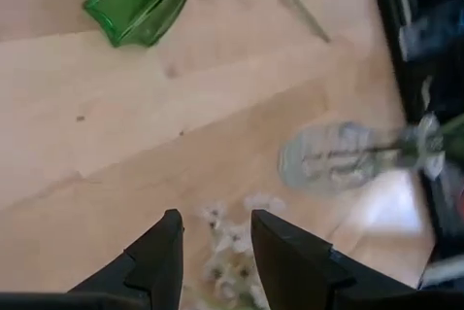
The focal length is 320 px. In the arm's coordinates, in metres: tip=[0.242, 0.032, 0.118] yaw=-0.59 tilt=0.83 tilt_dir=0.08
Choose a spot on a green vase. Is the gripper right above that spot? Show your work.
Green vase: at (135, 16)
Going straight down, the gripper lands at: (75, 220)
Gap right in the image ≈ 0.022 m
Gap up in the image ≈ 0.139 m
Image right, in the arm's axes = (cos(yaw), sin(yaw)) = (cos(-0.59), sin(-0.59)) = (0.831, -0.556)
Image up, in the arm's axes = (-sin(yaw), cos(yaw)) = (0.556, 0.831)
Move = gap right × image right + gap up × image up = 0.022 × (0.831, -0.556) + 0.139 × (0.556, 0.831) = (0.096, 0.103) m
Target = tip + move = (0.242, 0.032) + (0.096, 0.103) = (0.338, 0.135) m
Distance to move = √(0.096² + 0.103²) = 0.141 m
Lined up (within 0.02 m)? 0.141 ≥ 0.02, so no
